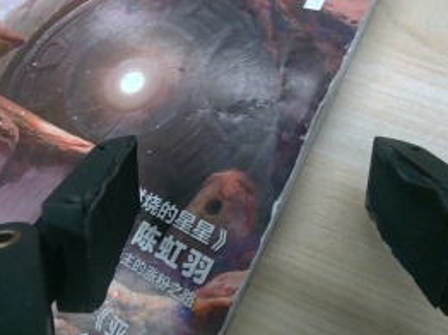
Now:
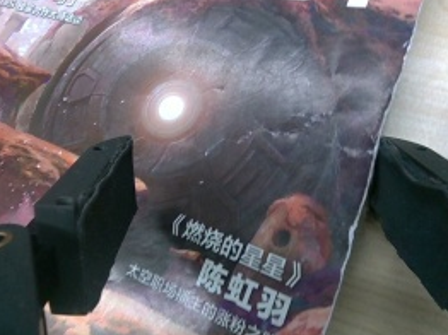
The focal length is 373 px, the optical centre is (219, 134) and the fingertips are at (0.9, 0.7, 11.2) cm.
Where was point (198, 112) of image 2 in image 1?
[156, 89]
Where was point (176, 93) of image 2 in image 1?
[139, 69]
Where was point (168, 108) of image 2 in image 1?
[129, 82]
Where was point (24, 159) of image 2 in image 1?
out of view
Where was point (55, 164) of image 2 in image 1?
[16, 123]
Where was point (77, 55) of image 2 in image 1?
[52, 25]
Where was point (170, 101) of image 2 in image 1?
[132, 76]
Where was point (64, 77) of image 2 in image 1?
[36, 44]
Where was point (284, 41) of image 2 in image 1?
[243, 33]
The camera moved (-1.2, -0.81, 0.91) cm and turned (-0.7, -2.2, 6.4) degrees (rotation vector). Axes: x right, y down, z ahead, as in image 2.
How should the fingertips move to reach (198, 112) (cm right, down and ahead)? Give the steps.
In image 1: (156, 89)
Lens distortion: small
Corrected for the turn = (156, 89) rotated by (0.7, 2.2, -6.4) degrees = (166, 91)
Shift in x = 166 - 198 = -32 px
Pixels from centre = 166 - 219 = -53 px
Depth = (focal length × move right - pixels from centre × move ahead) / shift = (373 × (-1.2) - (-53) × 0.91) / (-32) = (-447.6 - (-48.23)) / (-32) = -399.37 / (-32) = 12.5 cm
Right of the camera = (x - centre x) × depth / focal length = (198 - 219) × 12.5 / 373 = -0.7 cm
Down from the camera = (y - centre y) × depth / focal length = (112 - 134) × 12.5 / 373 = -0.7 cm
Offset = (right, down, depth) - fingertips = (-0.7, -0.7, 12.5) - (0.9, 0.7, 11.2) = (-1.6, -1.4, 1.3) cm
Would closing now pinch that exact spot? no
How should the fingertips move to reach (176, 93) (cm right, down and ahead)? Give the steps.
In image 1: (139, 69)
Lens distortion: small
Corrected for the turn = (139, 69) rotated by (0.7, 2.2, -6.4) degrees = (147, 73)
Shift in x = 147 - 176 = -29 px
Pixels from centre = 147 - 219 = -72 px
Depth = (focal length × move right - pixels from centre × move ahead) / shift = (373 × (-1.2) - (-72) × 0.91) / (-29) = (-447.6 - (-65.52)) / (-29) = -382.08 / (-29) = 13.2 cm
Right of the camera = (x - centre x) × depth / focal length = (176 - 219) × 13.2 / 373 = -1.5 cm
Down from the camera = (y - centre y) × depth / focal length = (93 - 134) × 13.2 / 373 = -1.5 cm
Offset = (right, down, depth) - fingertips = (-1.5, -1.5, 13.2) - (0.9, 0.7, 11.2) = (-2.4, -2.2, 2.0) cm
Would closing now pinch that exact spot? no
